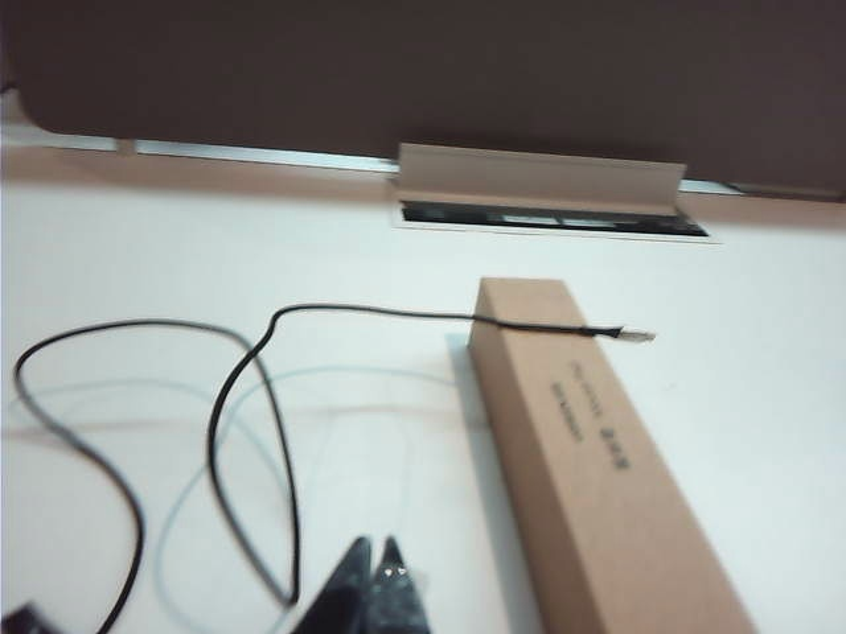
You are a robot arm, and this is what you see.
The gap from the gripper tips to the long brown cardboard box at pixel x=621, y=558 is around 205 millimetres.
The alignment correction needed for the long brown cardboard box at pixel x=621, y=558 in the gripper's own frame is 91 millimetres to the right and 141 millimetres down.
